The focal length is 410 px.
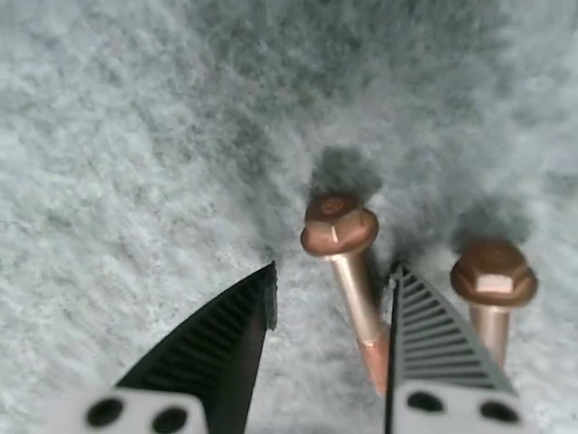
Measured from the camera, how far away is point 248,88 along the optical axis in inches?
3.83

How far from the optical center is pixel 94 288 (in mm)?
134

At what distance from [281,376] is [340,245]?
6.5 centimetres

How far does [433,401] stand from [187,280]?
8.1 centimetres

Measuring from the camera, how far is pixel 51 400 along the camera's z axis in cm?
16.6

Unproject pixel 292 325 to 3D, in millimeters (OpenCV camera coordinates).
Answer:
(1, 35, 131)

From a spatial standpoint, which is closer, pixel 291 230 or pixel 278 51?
pixel 278 51

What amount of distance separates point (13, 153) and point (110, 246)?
0.120ft

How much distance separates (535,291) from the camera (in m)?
0.10

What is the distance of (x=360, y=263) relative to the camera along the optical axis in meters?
0.11

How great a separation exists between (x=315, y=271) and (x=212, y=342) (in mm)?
38

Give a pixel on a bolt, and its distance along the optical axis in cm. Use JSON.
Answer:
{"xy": [347, 261], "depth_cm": 10.7}

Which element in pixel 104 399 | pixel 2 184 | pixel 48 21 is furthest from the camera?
pixel 2 184

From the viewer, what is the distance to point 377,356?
12.3 cm

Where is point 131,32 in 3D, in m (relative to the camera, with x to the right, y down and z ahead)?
(-0.037, -0.043, 0.095)

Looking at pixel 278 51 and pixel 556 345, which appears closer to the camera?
pixel 278 51

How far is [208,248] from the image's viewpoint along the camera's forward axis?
121 mm

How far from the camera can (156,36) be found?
0.309 feet
